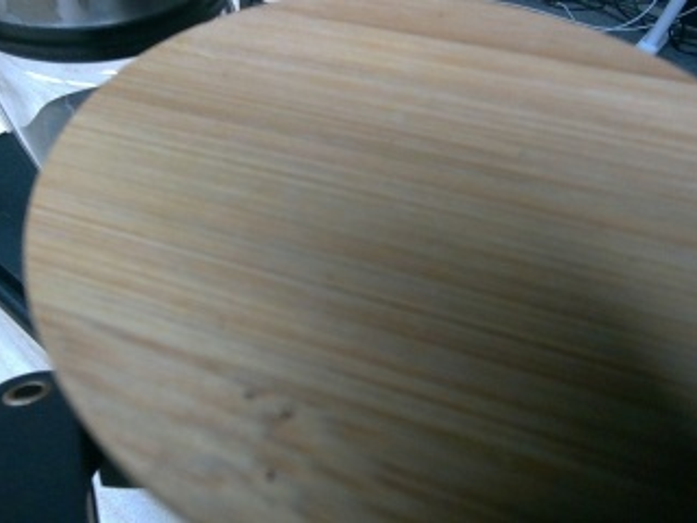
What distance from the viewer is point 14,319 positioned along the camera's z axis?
0.142 meters

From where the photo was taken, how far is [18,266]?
0.151 m

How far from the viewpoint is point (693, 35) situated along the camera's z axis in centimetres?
168.9

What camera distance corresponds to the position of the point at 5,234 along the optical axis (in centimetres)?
15.8

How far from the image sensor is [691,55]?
160.9 cm

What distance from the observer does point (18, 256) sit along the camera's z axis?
15.4 centimetres

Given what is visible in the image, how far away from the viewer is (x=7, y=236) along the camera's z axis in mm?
158

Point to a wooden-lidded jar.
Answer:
(421, 262)
